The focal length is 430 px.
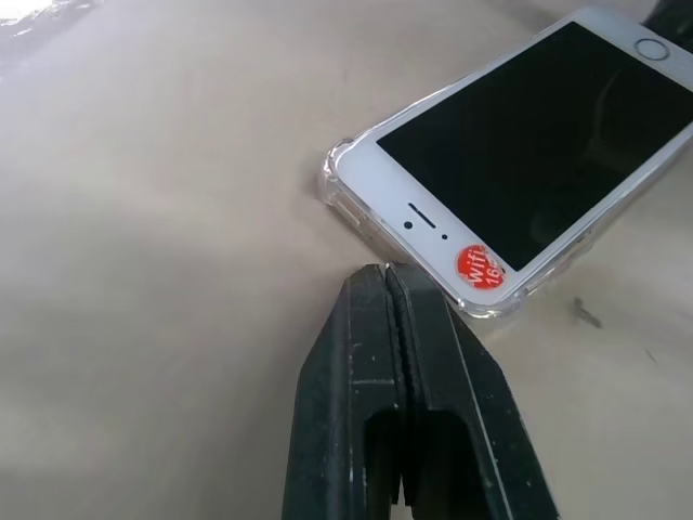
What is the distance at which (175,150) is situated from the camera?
0.368 ft

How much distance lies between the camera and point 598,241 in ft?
0.373

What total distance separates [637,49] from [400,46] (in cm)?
7.5

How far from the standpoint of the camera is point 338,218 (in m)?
0.112

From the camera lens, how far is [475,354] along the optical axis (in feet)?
0.213

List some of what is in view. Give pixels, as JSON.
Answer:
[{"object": "clear plastic phone case", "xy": [332, 182]}]

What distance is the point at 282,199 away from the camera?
0.111 meters

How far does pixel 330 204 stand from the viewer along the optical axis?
0.364 ft

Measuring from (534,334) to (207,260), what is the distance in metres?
0.079

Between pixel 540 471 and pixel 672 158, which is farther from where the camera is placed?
pixel 672 158

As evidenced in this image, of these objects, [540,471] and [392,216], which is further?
[392,216]

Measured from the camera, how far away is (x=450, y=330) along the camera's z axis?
6.8 cm

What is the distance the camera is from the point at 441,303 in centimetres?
7.3

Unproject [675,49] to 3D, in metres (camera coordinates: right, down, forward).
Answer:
(0.104, -0.068, 0.134)

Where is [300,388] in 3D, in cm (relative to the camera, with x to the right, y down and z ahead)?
(-0.7, 1.9, 6.2)

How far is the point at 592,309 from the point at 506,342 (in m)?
0.028

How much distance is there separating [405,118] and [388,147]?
0.012 meters

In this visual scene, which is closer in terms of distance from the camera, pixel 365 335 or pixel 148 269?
pixel 365 335
